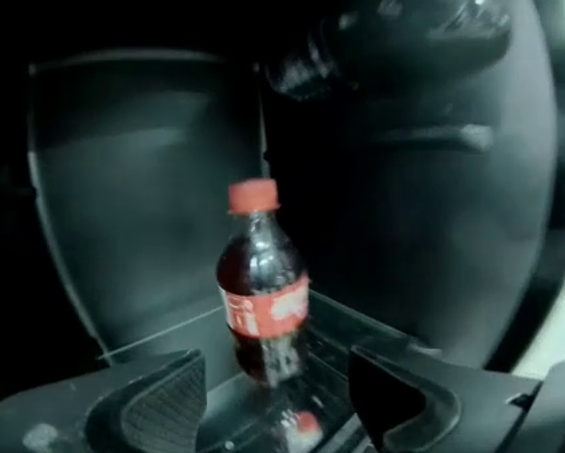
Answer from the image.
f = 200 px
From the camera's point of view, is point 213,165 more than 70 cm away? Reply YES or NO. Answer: NO
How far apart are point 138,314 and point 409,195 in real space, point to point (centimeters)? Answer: 74.3
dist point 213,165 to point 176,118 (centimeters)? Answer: 15.9
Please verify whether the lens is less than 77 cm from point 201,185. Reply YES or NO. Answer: YES
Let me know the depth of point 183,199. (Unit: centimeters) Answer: 51.8
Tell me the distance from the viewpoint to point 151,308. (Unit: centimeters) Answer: 49.4
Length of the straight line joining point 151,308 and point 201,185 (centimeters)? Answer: 38.9
